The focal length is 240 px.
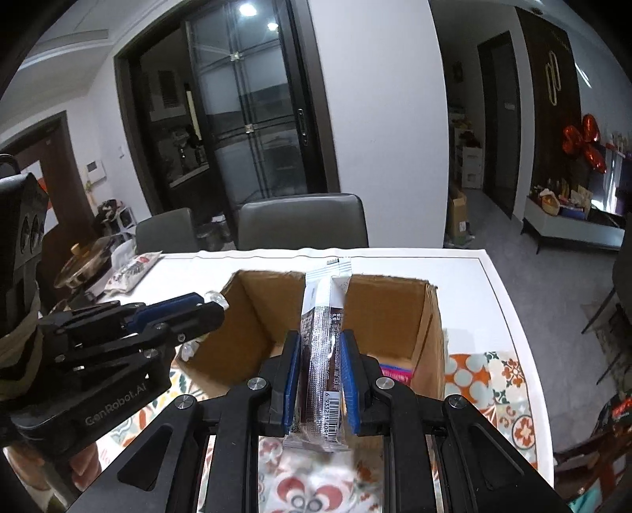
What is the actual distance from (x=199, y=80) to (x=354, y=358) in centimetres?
174.7

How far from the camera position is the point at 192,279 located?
592mm

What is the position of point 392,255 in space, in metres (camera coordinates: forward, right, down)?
(0.539, 0.165, -0.039)

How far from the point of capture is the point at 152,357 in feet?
0.248

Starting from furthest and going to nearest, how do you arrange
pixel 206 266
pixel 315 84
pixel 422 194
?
pixel 422 194 → pixel 315 84 → pixel 206 266

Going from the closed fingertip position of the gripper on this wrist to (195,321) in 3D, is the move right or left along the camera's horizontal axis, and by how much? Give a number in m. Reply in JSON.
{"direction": "left", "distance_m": 0.072}

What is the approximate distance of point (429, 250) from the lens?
1.743 ft

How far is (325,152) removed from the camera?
1159 millimetres

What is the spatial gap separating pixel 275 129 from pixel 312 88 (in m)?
0.350

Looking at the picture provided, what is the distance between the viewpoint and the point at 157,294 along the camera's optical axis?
0.564m

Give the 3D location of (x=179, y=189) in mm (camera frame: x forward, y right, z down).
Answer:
(1876, -1279, -759)

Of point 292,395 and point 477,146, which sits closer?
point 292,395

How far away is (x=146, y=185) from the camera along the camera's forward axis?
1497 millimetres

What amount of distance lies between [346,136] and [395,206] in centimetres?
46.4

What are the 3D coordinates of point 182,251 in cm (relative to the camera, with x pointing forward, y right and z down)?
(81.5, -51.9, -7.9)

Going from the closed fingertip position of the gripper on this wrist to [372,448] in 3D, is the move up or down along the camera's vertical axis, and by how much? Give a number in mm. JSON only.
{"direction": "down", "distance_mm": 171}

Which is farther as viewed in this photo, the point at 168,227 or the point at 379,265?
the point at 168,227

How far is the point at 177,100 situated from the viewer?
1.910 meters

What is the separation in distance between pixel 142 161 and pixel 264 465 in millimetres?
2111

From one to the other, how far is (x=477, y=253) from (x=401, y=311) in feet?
1.236

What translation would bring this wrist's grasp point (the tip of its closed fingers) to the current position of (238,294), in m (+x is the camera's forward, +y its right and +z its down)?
(0.167, -0.104, -0.008)

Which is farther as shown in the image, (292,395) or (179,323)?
(179,323)

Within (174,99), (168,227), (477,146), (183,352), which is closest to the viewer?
(183,352)

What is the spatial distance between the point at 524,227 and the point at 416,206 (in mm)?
1514

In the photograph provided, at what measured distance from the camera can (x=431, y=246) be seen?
135.1 cm

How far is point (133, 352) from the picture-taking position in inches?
3.15

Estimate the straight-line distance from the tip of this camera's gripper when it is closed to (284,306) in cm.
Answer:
18.7
